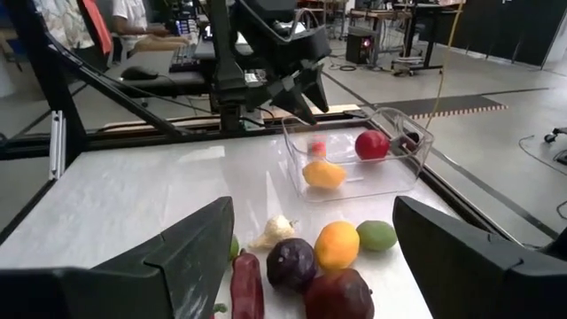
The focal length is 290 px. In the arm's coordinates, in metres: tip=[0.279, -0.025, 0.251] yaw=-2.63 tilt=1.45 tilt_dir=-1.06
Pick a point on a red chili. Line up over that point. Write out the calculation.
Red chili: pixel (246, 292)
Going straight down, the gripper lands: below the picture
Offset right in the picture ~ -0.058 m
Offset up in the picture ~ 0.131 m
Picture right, in the arm's axes = (cos(yaw), sin(yaw)) = (cos(-2.63), sin(-2.63)) = (-0.872, -0.490)
Picture up, in the arm's axes = (-sin(yaw), cos(yaw)) = (0.490, -0.872)
Move = offset right * picture right + offset up * picture up = -0.058 * (-0.872, -0.490) + 0.131 * (0.490, -0.872) = (0.115, -0.086) m
Goal = tip + move = (0.279, -0.025) + (0.115, -0.086) = (0.394, -0.111) m
Distance to move = sqrt(0.115**2 + (-0.086)**2) = 0.144 m
Lined up already (within 0.02 m)? 0.144 >= 0.02, so no
